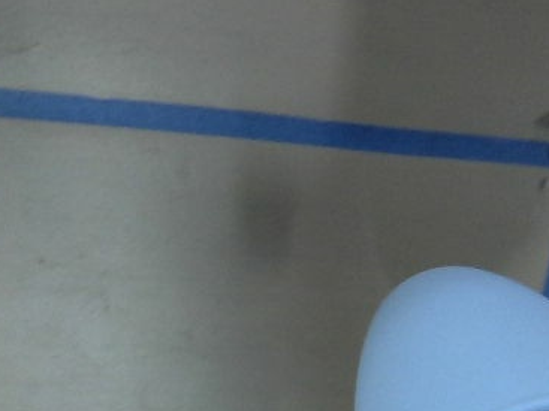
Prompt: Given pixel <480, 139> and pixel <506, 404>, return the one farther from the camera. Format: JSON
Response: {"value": "pixel <480, 139>"}

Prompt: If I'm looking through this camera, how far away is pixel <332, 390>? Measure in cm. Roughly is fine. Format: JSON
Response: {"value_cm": 29}

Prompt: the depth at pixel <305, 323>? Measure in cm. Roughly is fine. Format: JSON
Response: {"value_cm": 28}

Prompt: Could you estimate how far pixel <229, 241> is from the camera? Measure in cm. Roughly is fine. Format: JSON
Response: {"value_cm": 27}

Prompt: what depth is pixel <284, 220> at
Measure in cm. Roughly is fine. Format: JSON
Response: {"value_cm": 27}

